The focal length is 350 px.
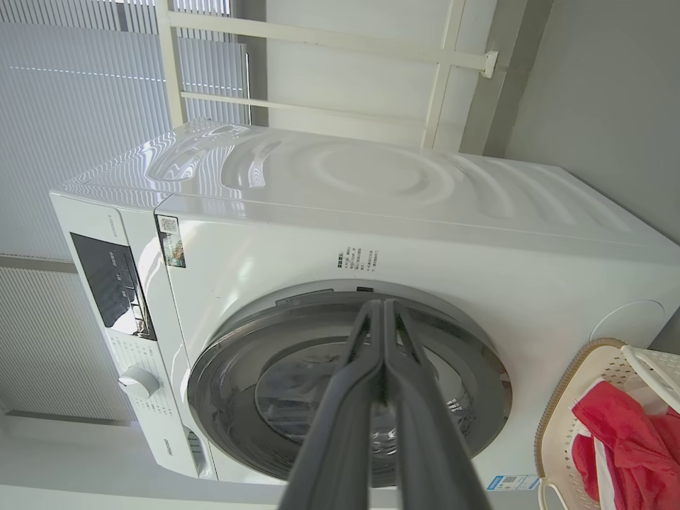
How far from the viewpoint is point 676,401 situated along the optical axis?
28.9 centimetres

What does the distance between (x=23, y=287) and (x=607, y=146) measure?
6.635 ft

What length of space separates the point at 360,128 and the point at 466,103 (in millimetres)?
343

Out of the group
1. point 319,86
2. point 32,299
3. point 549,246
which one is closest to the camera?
point 549,246

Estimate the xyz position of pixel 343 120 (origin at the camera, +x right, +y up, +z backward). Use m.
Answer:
(0.011, 0.431, -1.108)

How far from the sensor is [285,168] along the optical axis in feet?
1.752

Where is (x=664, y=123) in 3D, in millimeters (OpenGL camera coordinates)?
(526, 215, -507)

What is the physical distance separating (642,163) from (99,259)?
2.735 feet

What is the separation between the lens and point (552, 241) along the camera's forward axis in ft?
1.319

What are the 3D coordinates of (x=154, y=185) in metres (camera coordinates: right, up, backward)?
(-0.228, 0.085, -0.443)

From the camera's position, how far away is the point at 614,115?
616 millimetres

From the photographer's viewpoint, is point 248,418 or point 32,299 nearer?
point 248,418

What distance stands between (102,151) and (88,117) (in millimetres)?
107

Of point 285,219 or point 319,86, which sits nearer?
point 285,219

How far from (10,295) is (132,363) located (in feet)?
4.728

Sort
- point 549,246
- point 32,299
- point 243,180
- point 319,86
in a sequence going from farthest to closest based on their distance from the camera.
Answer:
point 32,299
point 319,86
point 243,180
point 549,246

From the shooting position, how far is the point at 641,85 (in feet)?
1.830

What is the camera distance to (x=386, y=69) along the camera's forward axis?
1.044 metres

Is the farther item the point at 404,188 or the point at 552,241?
the point at 404,188

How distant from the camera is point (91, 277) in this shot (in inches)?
17.63

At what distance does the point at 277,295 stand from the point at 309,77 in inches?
33.78

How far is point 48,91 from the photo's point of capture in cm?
111.0

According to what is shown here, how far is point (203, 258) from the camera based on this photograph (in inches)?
17.15
